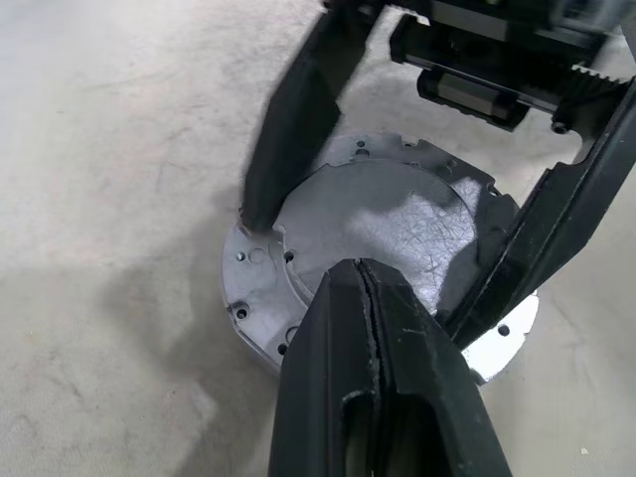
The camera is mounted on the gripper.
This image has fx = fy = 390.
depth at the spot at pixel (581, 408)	11.9 centimeters.
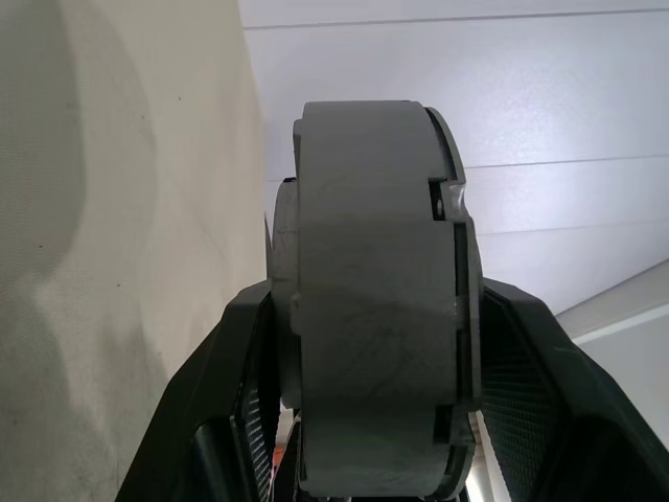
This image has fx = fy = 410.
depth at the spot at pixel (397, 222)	7.6 centimeters.
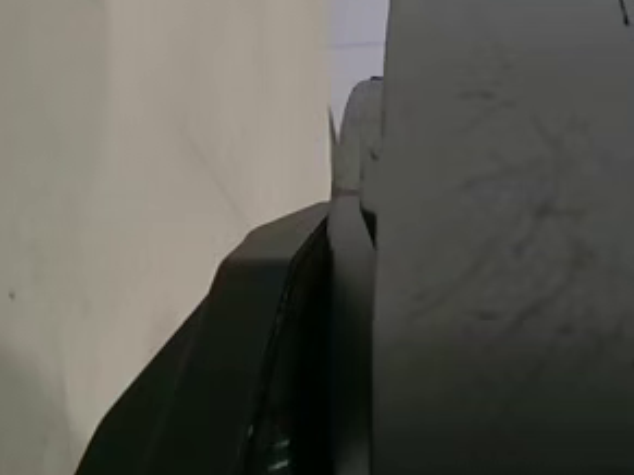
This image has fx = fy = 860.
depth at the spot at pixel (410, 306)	7.5 centimeters.
